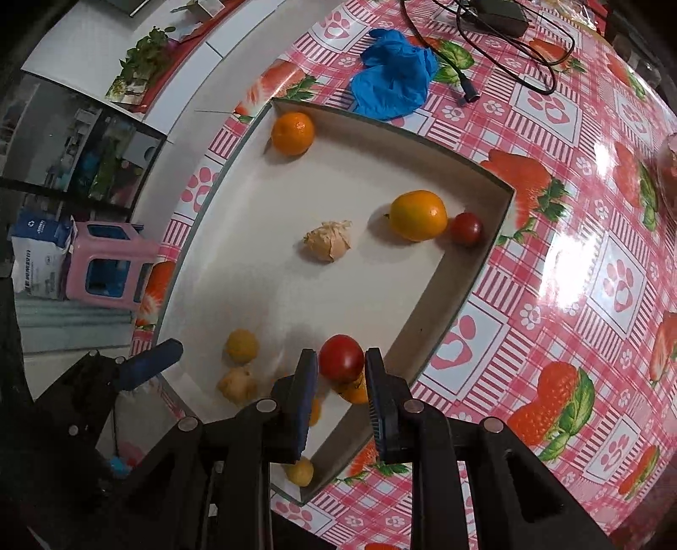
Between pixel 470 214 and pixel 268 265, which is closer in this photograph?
pixel 470 214

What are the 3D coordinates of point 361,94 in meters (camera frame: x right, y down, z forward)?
(0.018, -0.167, 0.181)

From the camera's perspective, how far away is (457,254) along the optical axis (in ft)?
0.565

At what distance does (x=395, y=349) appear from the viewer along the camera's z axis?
0.185 metres

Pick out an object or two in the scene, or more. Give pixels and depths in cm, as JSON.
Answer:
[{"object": "small red tomato", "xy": [341, 357], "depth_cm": 14.0}]

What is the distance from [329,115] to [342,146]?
0.032m

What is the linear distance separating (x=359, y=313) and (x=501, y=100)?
0.235m

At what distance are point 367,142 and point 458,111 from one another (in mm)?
88

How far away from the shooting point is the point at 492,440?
60 millimetres

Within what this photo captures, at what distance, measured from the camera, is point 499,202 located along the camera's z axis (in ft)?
0.491

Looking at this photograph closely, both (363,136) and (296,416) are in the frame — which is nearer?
(296,416)

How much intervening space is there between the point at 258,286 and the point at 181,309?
3.67 inches

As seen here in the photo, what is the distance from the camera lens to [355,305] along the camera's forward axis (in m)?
0.200

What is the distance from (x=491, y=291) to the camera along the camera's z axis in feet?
0.538

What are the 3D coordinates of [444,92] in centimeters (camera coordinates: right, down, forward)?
(9.3, -17.5, 17.3)

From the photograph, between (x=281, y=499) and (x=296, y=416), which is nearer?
(x=296, y=416)

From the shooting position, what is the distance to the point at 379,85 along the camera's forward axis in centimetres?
17.9

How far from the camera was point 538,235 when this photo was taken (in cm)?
15.3
